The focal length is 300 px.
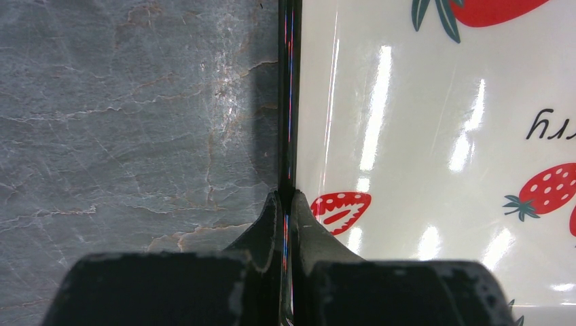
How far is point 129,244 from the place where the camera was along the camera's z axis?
17.8cm

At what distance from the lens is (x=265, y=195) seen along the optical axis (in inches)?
6.41

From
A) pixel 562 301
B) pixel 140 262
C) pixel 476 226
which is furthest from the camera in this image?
pixel 562 301

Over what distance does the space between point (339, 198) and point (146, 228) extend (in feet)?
0.375

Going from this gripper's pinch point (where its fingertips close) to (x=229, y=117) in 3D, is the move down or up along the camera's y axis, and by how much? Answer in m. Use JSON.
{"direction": "up", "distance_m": 0.041}

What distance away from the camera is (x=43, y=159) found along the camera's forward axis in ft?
0.487

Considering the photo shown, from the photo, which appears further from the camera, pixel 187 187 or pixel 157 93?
pixel 187 187

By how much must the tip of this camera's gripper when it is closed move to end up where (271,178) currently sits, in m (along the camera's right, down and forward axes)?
(-0.009, -0.010, 0.009)

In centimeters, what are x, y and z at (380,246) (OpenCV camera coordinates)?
(5.3, 5.1, 18.0)

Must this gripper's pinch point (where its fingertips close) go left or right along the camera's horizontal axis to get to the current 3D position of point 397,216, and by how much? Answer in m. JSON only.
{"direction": "right", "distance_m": 0.062}

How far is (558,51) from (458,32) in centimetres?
4.7

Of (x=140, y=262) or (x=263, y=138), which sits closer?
(x=140, y=262)

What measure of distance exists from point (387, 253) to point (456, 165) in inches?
2.69

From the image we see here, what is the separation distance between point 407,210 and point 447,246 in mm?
43

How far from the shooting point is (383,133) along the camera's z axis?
14.4cm

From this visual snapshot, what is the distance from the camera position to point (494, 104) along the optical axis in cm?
13.9

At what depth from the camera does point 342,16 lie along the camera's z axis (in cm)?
11.9

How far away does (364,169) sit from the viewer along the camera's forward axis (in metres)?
0.154

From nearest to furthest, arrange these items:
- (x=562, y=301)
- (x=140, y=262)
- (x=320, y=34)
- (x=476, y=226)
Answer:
(x=140, y=262) < (x=320, y=34) < (x=476, y=226) < (x=562, y=301)

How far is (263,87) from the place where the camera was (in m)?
0.134

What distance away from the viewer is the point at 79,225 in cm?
17.0

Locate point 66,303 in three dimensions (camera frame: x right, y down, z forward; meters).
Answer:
(-0.024, 0.015, 0.031)

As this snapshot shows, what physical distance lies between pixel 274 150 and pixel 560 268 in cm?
20.8

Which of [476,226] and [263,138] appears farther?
[476,226]

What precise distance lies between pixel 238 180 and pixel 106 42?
0.085 metres

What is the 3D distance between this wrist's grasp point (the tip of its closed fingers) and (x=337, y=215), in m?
0.035

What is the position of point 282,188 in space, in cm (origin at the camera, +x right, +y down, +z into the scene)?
(-0.5, 1.3, 15.5)
